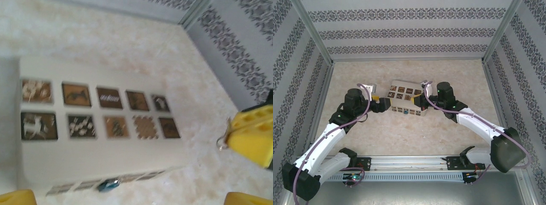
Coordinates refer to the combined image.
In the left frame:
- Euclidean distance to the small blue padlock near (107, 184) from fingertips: 21.0 cm.
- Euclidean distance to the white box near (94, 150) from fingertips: 17.1 cm.
